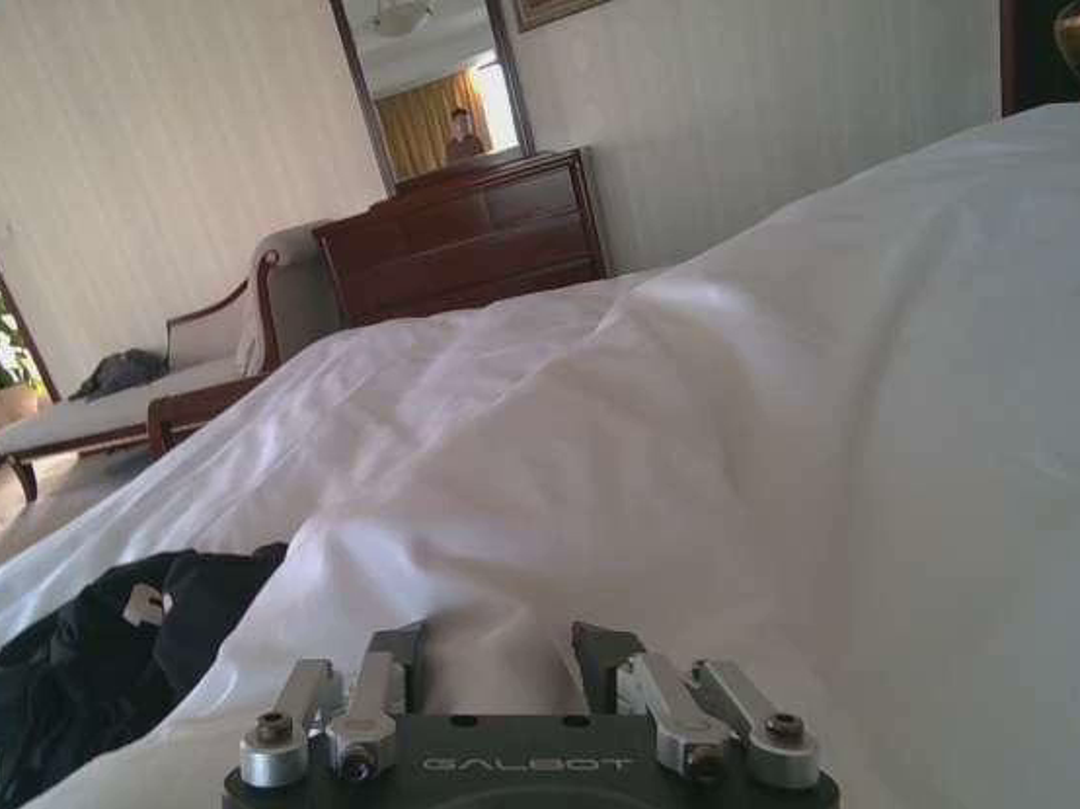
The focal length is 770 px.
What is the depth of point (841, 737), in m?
0.268
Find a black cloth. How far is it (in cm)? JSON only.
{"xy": [129, 369], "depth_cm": 387.1}
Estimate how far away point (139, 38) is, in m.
3.514
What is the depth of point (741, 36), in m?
2.987
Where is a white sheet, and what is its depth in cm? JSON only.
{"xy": [800, 457], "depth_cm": 34.8}
